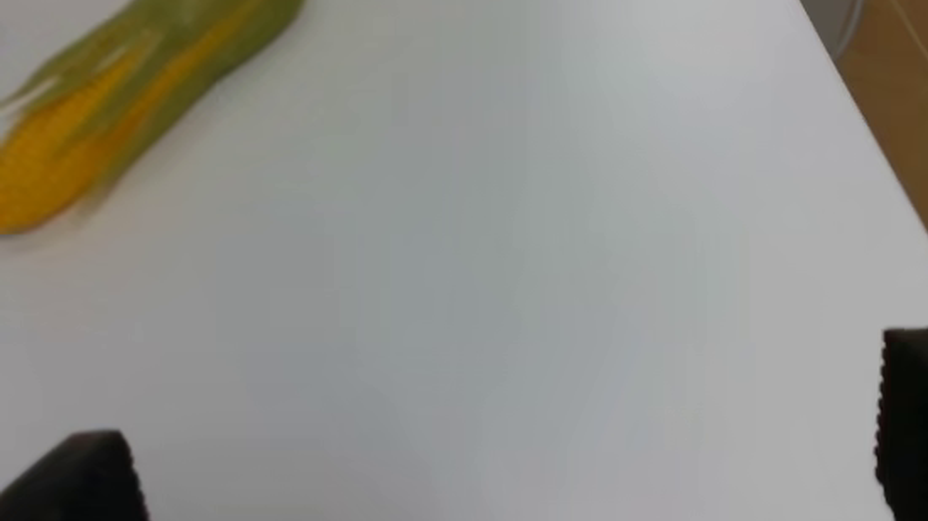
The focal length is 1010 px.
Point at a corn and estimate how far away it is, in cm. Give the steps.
Position in the image: (144, 75)
Edges: (109, 19), (188, 108)
Apparent span = sqrt((188 - 109)^2 + (108 - 19)^2) = 119 px
Physical span ≈ 4.9 cm
Depth = focal length * physical span / apparent span = 1010 * 4.9 / 119 = 41.6 cm
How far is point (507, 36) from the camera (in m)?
0.475
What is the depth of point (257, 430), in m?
0.376
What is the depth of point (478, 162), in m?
0.437
